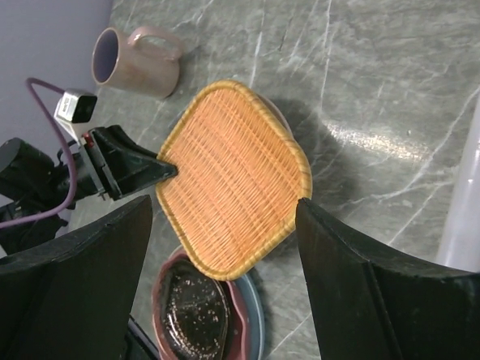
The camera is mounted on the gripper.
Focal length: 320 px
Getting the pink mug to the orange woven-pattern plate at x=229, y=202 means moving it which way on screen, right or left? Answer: right
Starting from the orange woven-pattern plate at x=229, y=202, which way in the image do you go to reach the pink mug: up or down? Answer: up
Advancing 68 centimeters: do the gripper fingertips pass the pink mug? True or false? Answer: true
